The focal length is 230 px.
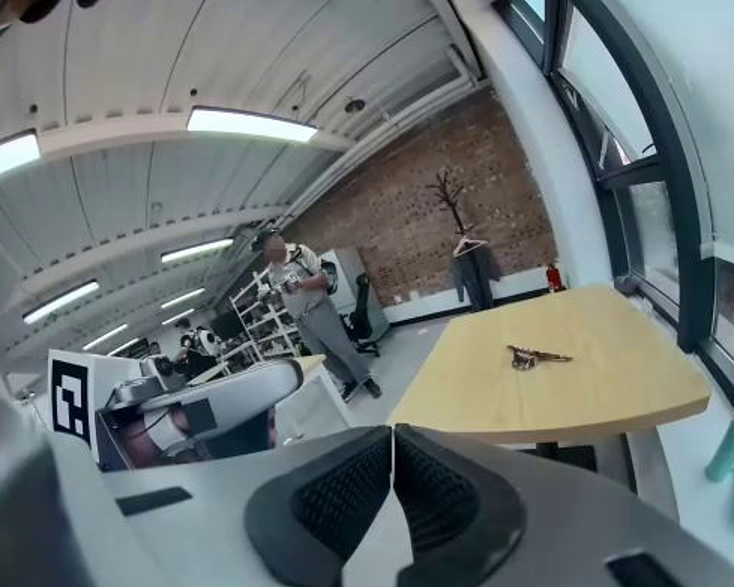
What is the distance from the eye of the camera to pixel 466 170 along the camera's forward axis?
247.5 centimetres

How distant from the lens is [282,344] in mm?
5216

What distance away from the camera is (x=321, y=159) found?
3.338 metres

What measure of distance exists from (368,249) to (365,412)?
8.164ft

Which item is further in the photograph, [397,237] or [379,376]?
[397,237]

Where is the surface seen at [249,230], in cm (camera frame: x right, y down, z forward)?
(-233.2, -126.5, 429.4)

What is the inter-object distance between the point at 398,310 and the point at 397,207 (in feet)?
5.134

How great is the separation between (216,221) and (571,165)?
4348 millimetres

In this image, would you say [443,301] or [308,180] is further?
[308,180]

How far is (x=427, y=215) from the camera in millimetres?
2924

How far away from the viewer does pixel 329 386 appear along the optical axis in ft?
3.707

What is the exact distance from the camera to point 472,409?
15.18 inches

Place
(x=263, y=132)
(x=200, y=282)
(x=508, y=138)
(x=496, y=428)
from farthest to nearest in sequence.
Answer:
(x=200, y=282) → (x=508, y=138) → (x=263, y=132) → (x=496, y=428)

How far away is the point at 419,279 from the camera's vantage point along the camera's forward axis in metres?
3.259

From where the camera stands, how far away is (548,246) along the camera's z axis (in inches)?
85.48

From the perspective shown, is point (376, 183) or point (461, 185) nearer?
point (461, 185)

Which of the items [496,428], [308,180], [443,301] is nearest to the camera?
[496,428]

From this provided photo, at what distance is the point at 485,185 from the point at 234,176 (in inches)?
126.36

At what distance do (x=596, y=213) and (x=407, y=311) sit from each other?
2755 mm

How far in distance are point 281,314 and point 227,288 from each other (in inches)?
104.23

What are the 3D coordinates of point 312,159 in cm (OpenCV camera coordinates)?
(-85.2, -204.4, 324.6)

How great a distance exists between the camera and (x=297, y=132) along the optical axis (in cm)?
196.8

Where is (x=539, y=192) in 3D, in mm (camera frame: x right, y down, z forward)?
(1918, -1192, 2063)
